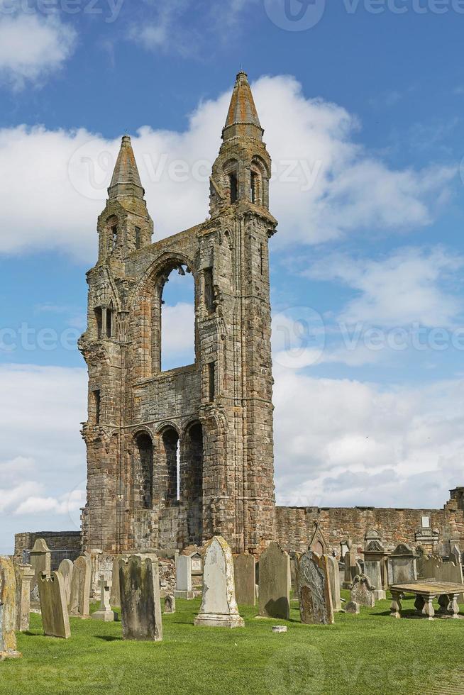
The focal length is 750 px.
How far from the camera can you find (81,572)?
1605cm

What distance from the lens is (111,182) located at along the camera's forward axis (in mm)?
34250

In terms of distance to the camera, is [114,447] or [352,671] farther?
[114,447]

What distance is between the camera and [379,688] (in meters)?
8.39

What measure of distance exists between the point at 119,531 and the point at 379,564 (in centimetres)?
1283

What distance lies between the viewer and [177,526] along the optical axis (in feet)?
89.4

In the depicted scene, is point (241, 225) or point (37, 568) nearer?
point (37, 568)

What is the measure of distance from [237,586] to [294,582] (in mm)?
3024

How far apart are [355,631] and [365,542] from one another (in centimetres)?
1199

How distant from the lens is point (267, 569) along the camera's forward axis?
1456cm

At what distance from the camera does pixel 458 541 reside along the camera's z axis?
3119 centimetres

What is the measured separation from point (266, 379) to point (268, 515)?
476 cm

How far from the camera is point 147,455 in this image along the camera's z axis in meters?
30.2

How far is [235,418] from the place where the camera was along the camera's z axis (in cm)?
2586

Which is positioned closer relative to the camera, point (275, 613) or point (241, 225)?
point (275, 613)

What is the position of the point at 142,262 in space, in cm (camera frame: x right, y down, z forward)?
(-375, -360, 3139)

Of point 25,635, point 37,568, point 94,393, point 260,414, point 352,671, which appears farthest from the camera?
point 94,393

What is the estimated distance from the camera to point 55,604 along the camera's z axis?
40.8ft

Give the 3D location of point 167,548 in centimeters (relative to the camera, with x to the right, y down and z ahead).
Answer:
(-235, 736, 2730)

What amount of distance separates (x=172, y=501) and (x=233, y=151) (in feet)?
44.6

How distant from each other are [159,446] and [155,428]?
745mm

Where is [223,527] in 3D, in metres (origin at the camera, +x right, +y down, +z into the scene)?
(-0.29, 5.95, 24.66)

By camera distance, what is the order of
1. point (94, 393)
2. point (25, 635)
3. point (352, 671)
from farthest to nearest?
1. point (94, 393)
2. point (25, 635)
3. point (352, 671)
